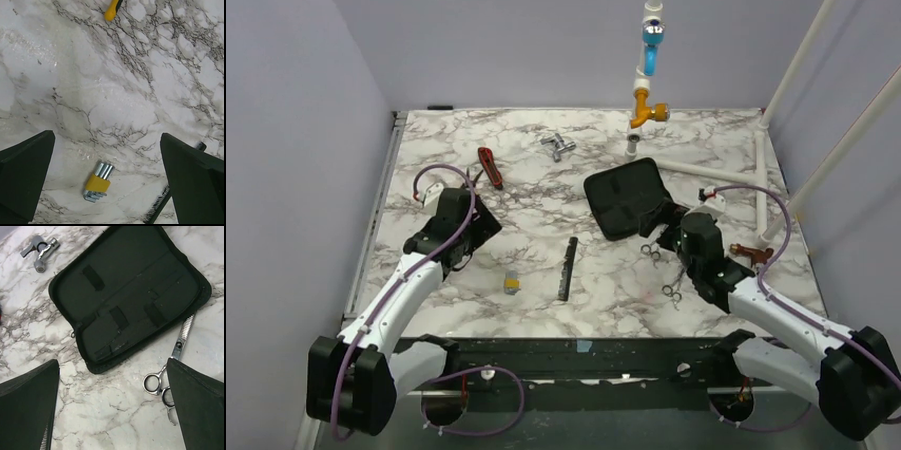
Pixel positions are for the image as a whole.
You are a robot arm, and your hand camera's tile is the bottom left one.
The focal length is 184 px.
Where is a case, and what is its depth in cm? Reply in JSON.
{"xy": [128, 296], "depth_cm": 28.8}
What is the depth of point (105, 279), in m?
0.301
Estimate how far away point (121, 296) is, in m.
0.293
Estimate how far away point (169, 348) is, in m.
0.249
